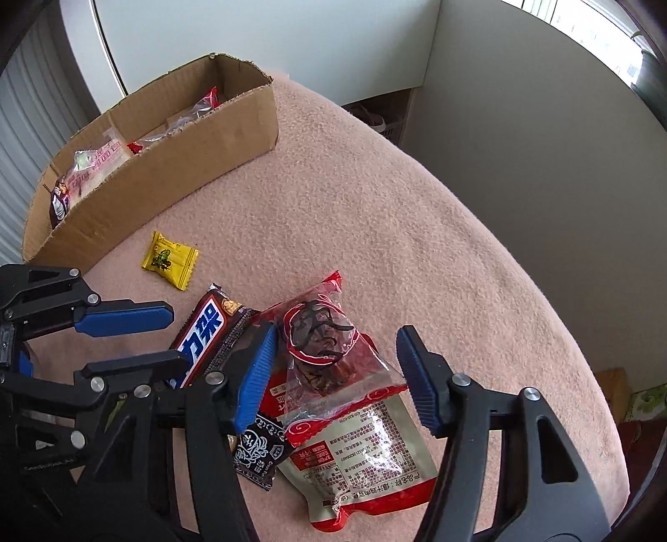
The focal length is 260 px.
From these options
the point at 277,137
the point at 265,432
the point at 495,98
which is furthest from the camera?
the point at 495,98

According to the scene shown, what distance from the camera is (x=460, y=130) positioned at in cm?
51.1

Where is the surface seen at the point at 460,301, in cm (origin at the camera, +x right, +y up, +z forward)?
(7.7, -2.3, 14.4)

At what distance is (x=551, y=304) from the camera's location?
503 millimetres

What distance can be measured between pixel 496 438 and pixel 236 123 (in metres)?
0.268

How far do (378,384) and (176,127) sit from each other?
205 mm

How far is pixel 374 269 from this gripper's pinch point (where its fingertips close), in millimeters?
46

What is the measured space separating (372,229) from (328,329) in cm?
7.7

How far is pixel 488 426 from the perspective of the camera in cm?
5.1

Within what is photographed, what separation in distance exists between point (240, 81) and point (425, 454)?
0.323 meters

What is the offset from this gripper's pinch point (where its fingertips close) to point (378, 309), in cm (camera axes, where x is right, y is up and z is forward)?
(2.3, 1.1, 1.2)

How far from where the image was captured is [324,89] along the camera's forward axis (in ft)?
1.295

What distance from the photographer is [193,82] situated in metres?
0.210

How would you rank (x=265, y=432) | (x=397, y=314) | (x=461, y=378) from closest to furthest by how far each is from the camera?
(x=461, y=378), (x=265, y=432), (x=397, y=314)

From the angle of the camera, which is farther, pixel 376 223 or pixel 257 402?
pixel 376 223

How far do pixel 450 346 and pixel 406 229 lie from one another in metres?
0.080

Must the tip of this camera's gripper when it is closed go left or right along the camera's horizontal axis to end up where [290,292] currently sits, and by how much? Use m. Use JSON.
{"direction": "left", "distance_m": 0.027}

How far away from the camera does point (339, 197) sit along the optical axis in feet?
0.568

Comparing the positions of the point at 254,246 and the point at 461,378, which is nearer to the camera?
the point at 461,378

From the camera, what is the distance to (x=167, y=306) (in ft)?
0.385

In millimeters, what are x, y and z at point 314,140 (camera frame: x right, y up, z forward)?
(-18, 105, 202)

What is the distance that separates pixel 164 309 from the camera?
0.115 metres

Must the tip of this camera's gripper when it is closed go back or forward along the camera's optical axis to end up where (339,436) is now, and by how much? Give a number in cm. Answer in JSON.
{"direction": "back", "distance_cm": 2.8}

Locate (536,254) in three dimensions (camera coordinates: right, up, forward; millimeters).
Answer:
(505, 23, 497)

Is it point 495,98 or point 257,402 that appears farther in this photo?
point 495,98

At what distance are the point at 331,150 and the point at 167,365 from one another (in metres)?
0.188

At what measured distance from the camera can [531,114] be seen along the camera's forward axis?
332mm
